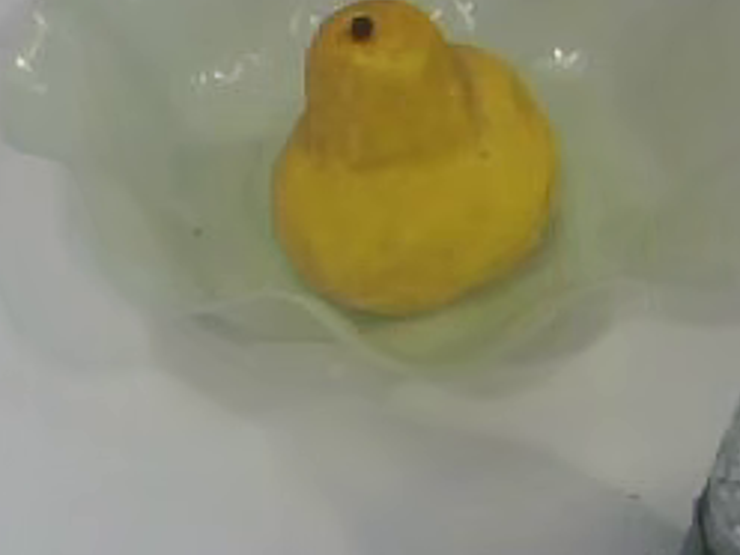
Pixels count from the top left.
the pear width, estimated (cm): 7
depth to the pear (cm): 36
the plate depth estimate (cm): 43
